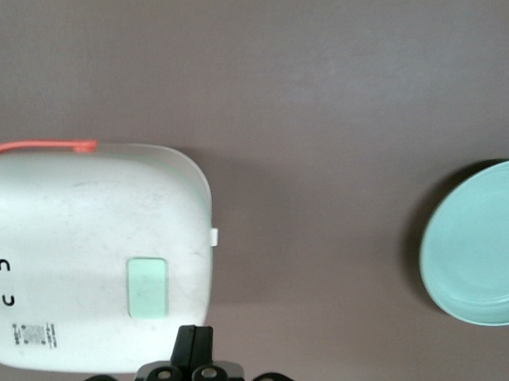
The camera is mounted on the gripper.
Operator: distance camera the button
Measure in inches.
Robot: 9.2 inches
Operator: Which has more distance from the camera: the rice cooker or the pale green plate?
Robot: the pale green plate
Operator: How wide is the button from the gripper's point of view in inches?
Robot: 1.1 inches
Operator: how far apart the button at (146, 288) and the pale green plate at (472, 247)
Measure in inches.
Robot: 15.3 inches
